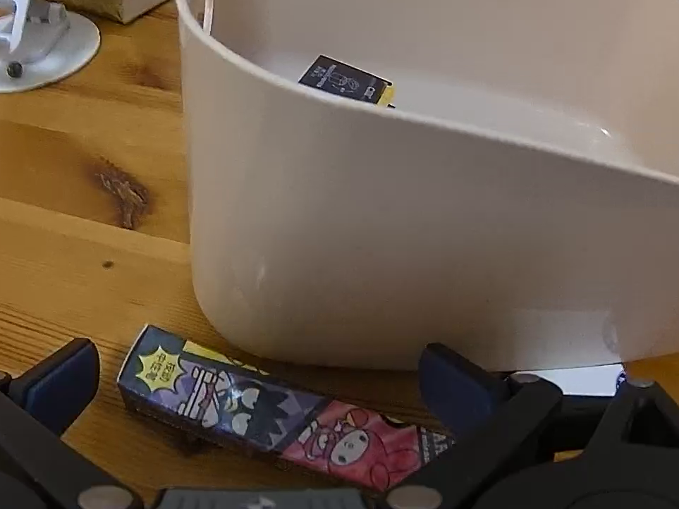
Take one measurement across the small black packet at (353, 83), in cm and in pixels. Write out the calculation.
True size ~ 4.1 cm
Edge pixels: (308, 68), (392, 96)
Size in pixels = sqrt((392 - 308)**2 + (96 - 68)**2) = 89 px
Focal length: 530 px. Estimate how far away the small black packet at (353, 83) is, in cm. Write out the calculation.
Depth = focal length * true size / size in pixels = 530 * 4.1 / 89 = 24.4 cm
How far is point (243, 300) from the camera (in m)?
0.141
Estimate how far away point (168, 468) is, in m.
0.149
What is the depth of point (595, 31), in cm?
25.9
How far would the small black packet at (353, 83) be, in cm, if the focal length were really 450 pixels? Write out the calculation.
Depth = focal length * true size / size in pixels = 450 * 4.1 / 89 = 20.7 cm
